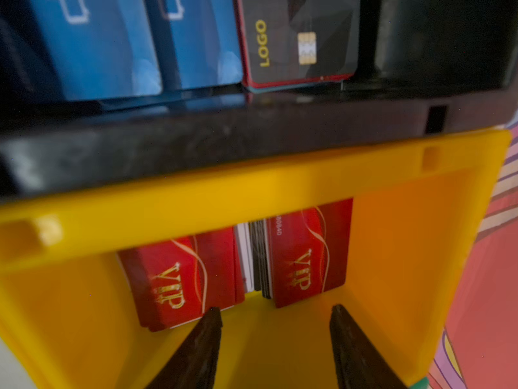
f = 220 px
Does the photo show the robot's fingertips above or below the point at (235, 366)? above
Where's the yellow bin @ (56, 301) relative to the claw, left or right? left
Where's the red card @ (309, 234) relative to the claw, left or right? right
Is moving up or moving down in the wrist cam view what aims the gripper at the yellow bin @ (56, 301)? up
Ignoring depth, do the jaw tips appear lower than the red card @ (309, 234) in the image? yes
